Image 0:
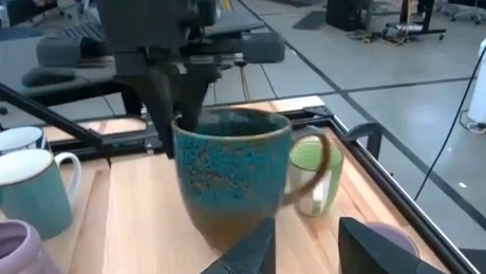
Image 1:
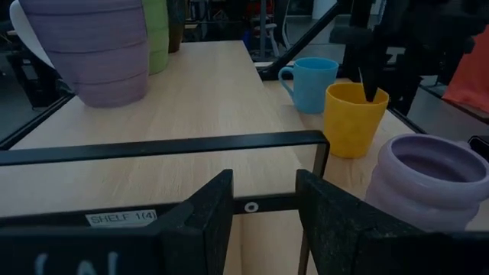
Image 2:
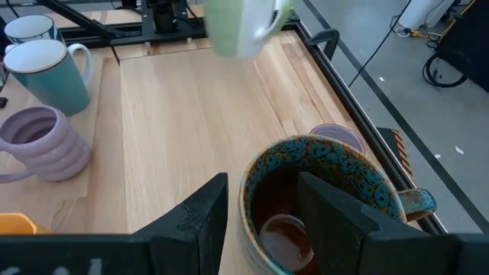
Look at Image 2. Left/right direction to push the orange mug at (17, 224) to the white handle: right.
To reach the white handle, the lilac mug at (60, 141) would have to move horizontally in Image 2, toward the right.
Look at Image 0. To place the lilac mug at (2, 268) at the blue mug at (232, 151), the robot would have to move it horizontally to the right in the image.
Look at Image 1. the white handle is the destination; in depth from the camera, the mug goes closer
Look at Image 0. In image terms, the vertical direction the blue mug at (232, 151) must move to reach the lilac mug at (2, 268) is down.
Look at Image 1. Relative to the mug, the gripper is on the left.
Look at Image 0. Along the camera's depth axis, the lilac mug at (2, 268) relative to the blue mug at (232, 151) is farther.
